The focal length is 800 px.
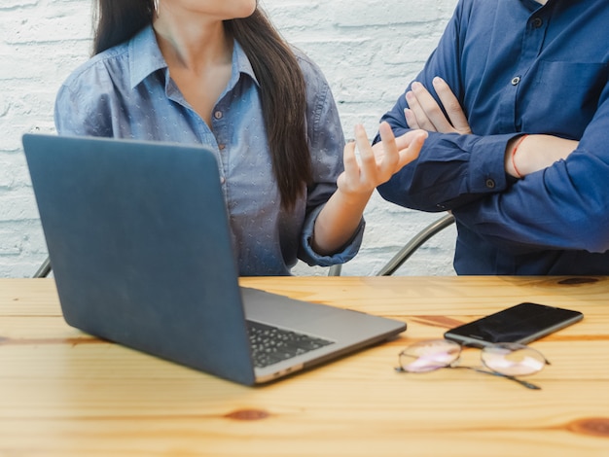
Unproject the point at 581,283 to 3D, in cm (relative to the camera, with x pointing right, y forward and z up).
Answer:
(40, 116, -8)

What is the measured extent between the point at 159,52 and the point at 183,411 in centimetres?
85

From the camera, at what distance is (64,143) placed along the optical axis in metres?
0.83

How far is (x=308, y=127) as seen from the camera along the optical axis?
151cm

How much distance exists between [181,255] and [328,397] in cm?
19

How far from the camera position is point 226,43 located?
5.02ft

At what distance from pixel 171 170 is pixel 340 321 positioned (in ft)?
1.04

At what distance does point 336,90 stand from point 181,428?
1.42m

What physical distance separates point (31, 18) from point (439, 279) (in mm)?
1338

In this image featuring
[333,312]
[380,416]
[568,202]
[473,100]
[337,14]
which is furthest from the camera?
[337,14]

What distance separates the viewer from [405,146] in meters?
1.18

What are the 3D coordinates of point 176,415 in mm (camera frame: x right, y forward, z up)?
(-115, 719, -168)

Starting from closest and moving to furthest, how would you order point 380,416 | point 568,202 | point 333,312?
point 380,416 → point 333,312 → point 568,202

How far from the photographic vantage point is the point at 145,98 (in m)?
1.42

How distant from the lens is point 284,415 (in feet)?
2.35

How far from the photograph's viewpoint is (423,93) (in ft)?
4.58

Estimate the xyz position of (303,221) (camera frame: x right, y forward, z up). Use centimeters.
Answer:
(0, 151, 1)

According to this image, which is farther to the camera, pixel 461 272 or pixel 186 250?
pixel 461 272

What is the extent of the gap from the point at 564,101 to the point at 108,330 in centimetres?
80

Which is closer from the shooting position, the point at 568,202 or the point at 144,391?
the point at 144,391

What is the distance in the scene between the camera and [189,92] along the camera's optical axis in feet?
4.79

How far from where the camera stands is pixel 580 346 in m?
0.88

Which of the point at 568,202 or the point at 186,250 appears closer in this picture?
the point at 186,250
